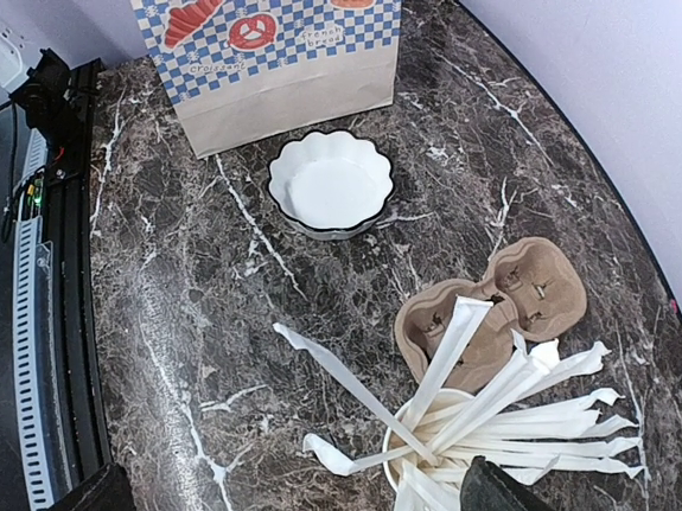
Does dragging the brown pulp cup carrier rightward take it away from the middle of the image? yes
If the camera rolled a half turn around its lens axis, which side of the image would the brown pulp cup carrier be on, right or left? left
